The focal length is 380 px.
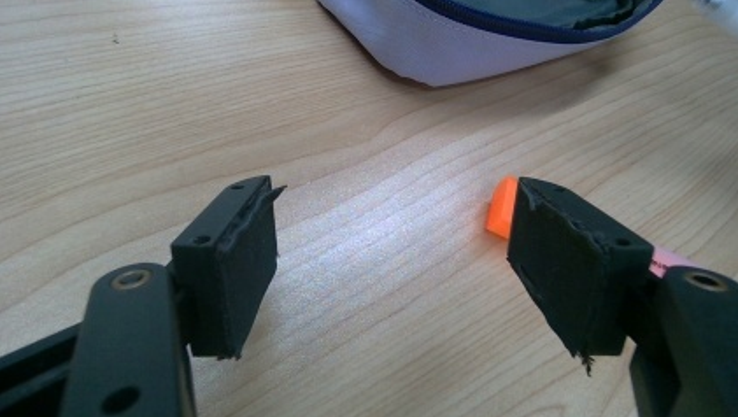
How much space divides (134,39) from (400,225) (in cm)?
13.8

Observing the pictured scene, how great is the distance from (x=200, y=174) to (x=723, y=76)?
347 millimetres

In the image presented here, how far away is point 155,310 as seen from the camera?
0.199ft

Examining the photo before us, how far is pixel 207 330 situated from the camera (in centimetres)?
7.2

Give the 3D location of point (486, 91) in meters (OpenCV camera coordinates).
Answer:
(0.061, -0.061, 0.198)

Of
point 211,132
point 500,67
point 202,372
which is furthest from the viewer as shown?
point 500,67

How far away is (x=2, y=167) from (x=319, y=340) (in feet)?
0.385

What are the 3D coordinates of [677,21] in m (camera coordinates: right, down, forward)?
(0.241, -0.146, 0.294)

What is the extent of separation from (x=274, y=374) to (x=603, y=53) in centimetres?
27.0

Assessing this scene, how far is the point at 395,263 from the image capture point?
0.138m

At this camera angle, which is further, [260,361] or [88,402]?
[260,361]

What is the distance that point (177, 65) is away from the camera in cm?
16.0

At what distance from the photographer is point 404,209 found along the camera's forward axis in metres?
0.151

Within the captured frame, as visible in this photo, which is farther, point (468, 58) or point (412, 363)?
point (468, 58)

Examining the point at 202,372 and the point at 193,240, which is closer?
the point at 193,240

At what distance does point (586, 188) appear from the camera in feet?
0.592

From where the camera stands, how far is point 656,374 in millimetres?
64

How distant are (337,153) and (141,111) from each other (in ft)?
0.252

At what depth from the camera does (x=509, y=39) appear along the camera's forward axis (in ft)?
0.530

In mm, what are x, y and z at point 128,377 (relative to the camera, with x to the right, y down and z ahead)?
(-31, 22, 49)

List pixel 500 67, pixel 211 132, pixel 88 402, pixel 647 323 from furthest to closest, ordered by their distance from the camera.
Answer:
pixel 500 67
pixel 211 132
pixel 647 323
pixel 88 402

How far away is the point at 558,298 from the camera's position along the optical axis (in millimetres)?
86

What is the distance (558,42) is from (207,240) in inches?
6.77
